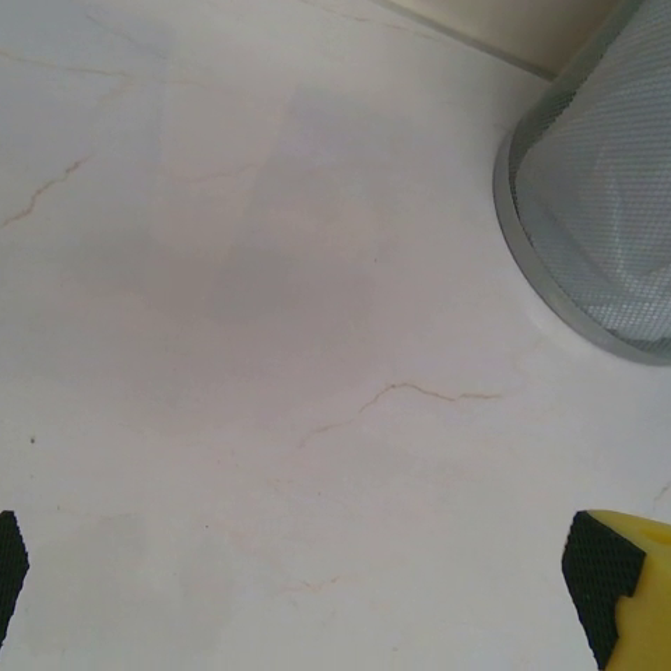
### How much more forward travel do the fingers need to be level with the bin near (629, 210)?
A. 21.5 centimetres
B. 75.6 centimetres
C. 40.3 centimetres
A. 21.5 centimetres

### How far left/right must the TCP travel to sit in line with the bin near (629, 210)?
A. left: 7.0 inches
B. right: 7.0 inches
B. right: 7.0 inches

